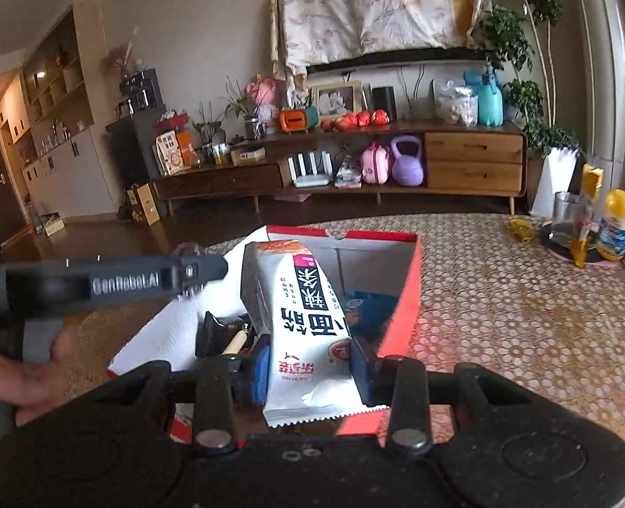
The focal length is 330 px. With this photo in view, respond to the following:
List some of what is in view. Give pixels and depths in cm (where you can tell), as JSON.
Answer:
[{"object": "honeycomb-patterned table", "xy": [521, 318], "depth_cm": 34.5}, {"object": "yellow-capped bottle", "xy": [619, 225]}]

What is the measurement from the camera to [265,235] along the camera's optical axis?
0.443 meters

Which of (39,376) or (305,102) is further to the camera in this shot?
(305,102)

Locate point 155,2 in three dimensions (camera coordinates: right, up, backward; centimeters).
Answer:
(-121.5, 196.6, -181.3)

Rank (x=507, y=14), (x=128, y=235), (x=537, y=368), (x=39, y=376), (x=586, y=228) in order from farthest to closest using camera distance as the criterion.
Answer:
(x=128, y=235) > (x=507, y=14) > (x=586, y=228) > (x=537, y=368) > (x=39, y=376)

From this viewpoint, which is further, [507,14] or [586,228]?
[507,14]

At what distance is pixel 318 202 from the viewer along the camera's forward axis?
6.768ft

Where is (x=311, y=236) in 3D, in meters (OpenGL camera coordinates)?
(-0.001, 0.022, -0.411)

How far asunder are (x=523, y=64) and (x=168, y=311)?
1.797 metres

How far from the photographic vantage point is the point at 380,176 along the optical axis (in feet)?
5.575

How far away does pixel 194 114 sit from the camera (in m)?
2.275

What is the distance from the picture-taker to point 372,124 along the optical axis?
1.703 m

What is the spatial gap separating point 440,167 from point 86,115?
3.106 m

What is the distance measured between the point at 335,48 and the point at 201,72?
102.6cm

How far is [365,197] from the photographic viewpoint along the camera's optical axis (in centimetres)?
200.1

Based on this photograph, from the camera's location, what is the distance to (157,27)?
1.931 meters

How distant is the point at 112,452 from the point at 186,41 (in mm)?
2629

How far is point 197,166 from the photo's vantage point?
222.7 cm
